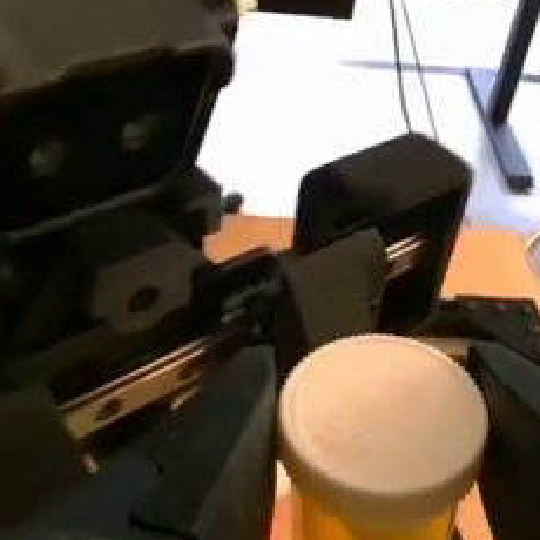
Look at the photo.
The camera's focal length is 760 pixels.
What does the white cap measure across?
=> about 2.5 cm
